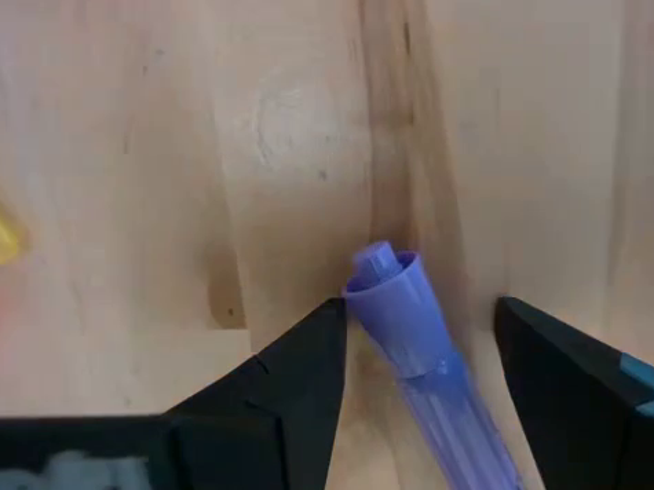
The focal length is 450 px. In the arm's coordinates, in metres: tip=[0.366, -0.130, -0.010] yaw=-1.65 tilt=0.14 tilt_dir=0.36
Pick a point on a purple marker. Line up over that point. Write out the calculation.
Purple marker: pixel (388, 293)
Where the gripper would land: (431, 319)
Gap right in the picture ≈ -0.010 m
Gap up in the picture ≈ 0.011 m
Picture right, in the arm's axes = (cos(yaw), sin(yaw)) = (cos(-1.65), sin(-1.65)) = (-0.079, -0.997)
Picture up, in the arm's axes = (-sin(yaw), cos(yaw)) = (0.997, -0.079)
Move = gap right × picture right + gap up × picture up = -0.010 × (-0.079, -0.997) + 0.011 × (0.997, -0.079) = (0.012, 0.009) m
Target = tip + move = (0.366, -0.130) + (0.012, 0.009) = (0.378, -0.121) m
Distance to move = √(0.012² + 0.009²) = 0.015 m
Already lined up (within 0.02 m)? 0.015 < 0.02, so yes
